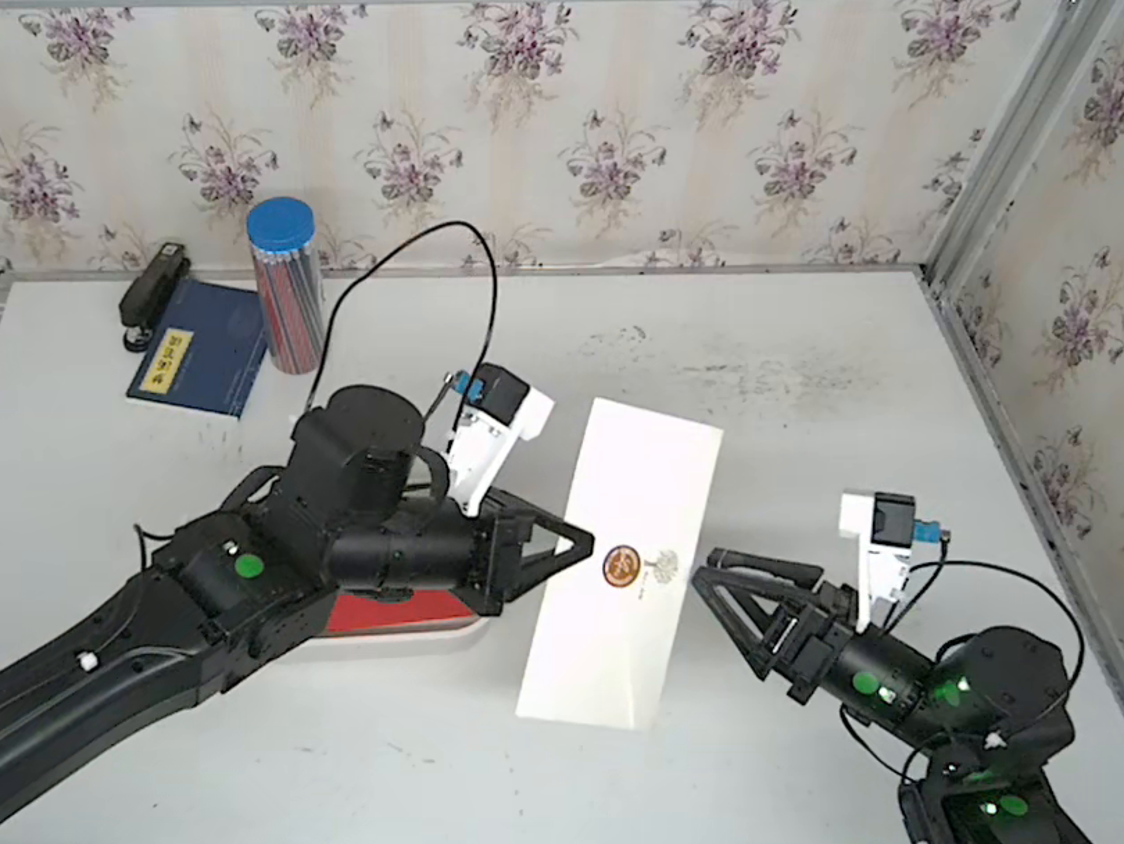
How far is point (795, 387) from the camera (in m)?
1.131
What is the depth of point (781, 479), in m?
1.107
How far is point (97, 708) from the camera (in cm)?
47.3
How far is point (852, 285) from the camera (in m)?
1.258
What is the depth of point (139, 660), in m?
0.491
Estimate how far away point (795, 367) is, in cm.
115.4
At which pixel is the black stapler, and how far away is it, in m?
(146, 297), 1.146 m
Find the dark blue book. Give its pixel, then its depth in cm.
(210, 342), 115.4 cm
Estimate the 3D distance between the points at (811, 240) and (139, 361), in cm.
82.0
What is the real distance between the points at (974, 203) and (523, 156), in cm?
53.1
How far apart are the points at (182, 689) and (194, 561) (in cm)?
6.6
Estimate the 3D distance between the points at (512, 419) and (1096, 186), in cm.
76.3
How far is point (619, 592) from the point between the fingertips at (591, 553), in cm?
4.1
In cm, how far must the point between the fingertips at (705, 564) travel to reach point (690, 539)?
4.1
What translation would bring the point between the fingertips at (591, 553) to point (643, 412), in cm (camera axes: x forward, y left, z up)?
1.4, -3.7, 9.3
